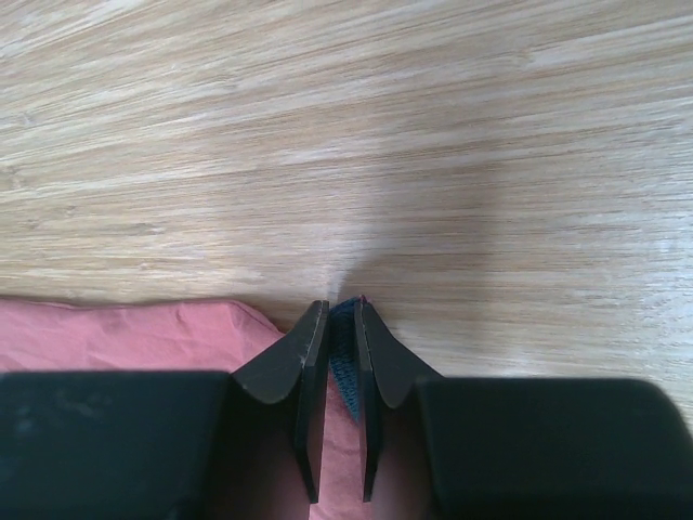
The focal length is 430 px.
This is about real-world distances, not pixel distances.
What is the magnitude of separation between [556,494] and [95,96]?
0.205 metres

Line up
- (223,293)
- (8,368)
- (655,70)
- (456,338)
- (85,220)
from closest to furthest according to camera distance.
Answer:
1. (655,70)
2. (456,338)
3. (223,293)
4. (85,220)
5. (8,368)

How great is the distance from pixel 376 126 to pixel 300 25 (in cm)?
3.9

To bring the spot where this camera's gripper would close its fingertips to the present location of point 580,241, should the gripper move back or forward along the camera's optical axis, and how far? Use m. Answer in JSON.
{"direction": "back", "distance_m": 0.032}

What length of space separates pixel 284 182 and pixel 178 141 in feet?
0.161

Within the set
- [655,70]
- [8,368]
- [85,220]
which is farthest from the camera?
[8,368]

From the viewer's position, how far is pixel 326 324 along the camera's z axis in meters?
0.122

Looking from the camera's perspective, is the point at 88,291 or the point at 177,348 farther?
the point at 88,291

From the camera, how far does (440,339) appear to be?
145 millimetres

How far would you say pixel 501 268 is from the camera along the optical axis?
129 millimetres

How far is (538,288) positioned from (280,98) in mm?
102

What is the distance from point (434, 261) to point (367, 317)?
0.031 meters

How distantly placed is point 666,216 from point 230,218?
0.461ft

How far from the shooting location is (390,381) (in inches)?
3.05

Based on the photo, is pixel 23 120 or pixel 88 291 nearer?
pixel 23 120

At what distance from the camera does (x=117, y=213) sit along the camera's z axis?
7.52 inches

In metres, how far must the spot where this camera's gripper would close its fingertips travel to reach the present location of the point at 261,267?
0.039

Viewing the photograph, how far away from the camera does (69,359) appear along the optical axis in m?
0.243

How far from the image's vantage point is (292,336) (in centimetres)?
10.5

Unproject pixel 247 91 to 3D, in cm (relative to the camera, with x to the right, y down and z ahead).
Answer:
(-3.4, -5.7, 14.4)

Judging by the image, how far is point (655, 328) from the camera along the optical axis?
11.7 cm

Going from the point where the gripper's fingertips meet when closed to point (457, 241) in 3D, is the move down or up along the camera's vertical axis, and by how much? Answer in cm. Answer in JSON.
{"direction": "up", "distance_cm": 2.4}

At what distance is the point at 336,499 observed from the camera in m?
0.188

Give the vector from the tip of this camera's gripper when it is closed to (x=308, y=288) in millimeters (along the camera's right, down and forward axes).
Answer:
(-12, -7, 12)

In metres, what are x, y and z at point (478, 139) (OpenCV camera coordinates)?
(0.037, -0.034, 0.120)

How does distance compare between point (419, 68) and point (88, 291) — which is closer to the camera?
point (419, 68)

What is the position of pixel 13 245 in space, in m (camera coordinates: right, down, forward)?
(-0.186, -0.008, 0.234)
